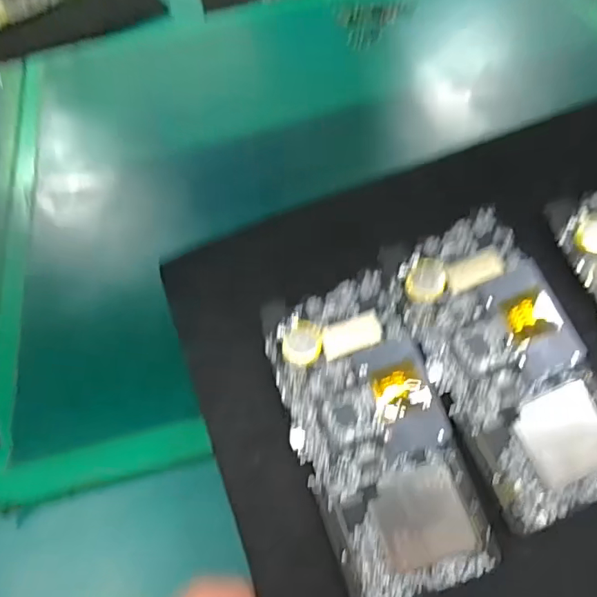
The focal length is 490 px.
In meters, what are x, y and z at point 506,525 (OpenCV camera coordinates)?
(0.100, 0.109, 0.222)

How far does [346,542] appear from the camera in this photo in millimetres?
226

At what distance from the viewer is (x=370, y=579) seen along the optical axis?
0.720ft

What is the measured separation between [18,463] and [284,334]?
21.5 centimetres

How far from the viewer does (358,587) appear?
0.22m

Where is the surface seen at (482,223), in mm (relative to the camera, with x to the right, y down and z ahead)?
(103, -41, 268)

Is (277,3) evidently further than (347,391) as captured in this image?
Yes

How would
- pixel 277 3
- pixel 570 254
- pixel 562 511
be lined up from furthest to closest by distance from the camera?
pixel 277 3
pixel 570 254
pixel 562 511

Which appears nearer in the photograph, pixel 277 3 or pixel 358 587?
pixel 358 587

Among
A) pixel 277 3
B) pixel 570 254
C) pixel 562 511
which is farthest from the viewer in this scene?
pixel 277 3

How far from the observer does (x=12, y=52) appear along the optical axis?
0.61 m

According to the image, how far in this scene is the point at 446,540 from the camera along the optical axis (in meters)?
0.22

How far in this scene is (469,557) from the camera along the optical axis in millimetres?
217

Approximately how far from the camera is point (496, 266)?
25.7 centimetres

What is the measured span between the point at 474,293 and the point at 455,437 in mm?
76

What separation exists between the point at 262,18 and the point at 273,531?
1.835 feet

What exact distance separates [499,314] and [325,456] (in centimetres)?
11.6

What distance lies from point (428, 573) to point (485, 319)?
128 mm

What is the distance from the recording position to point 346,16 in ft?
1.80

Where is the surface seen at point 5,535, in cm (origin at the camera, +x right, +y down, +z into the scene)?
(-19.3, 15.8, 33.0)

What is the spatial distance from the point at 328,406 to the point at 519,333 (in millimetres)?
106

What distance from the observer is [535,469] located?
22.5 cm
